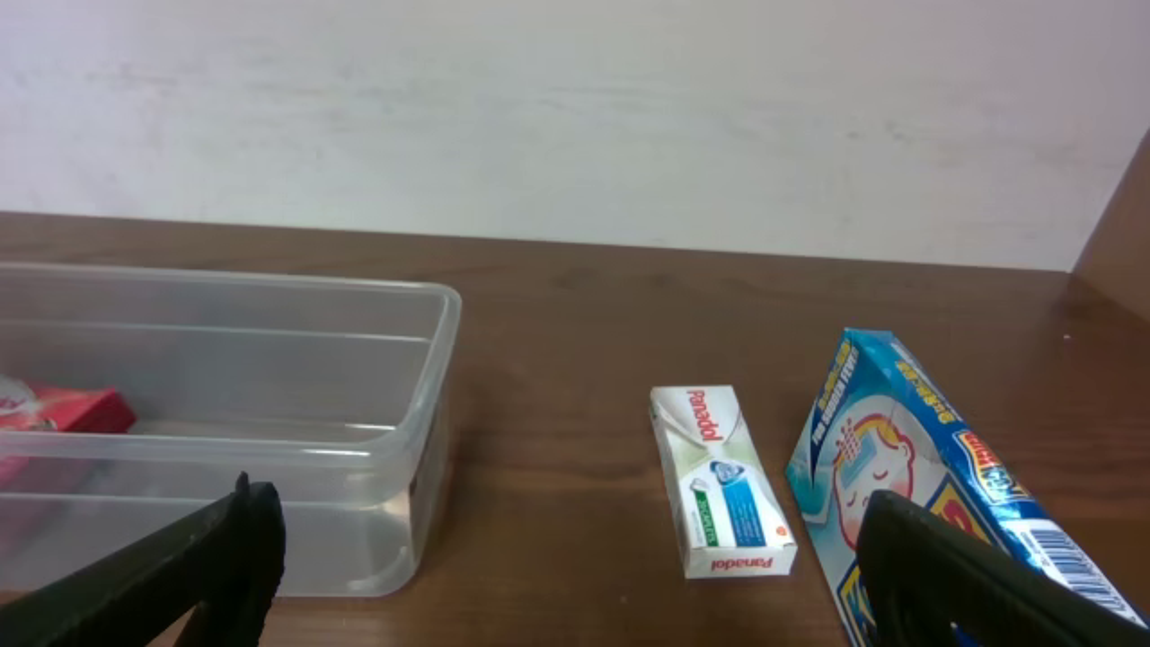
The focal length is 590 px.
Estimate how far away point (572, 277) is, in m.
0.547
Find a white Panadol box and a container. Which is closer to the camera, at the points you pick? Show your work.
White Panadol box: pixel (737, 540), depth: about 27.1 cm
Container: pixel (277, 371), depth: about 33.7 cm
Depths: 27.1 < 33.7
Closer to the camera: white Panadol box
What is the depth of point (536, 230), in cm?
61.2
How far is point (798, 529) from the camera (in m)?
0.311
